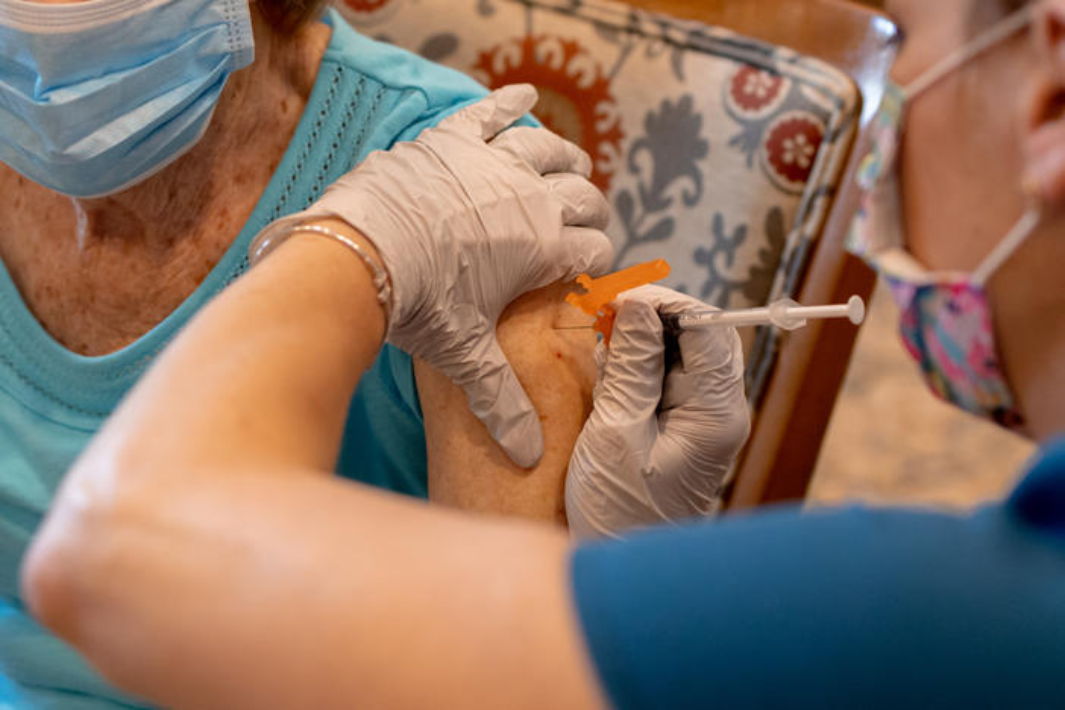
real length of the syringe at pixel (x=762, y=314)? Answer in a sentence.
At full length, the syringe at pixel (x=762, y=314) measures close to 5.4 inches.
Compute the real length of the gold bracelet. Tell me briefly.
Tip to tip, the gold bracelet measures about 2.3 inches.
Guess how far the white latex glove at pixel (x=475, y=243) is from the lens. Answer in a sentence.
From where the picture was taken, the white latex glove at pixel (x=475, y=243) is about 25.8 inches away.
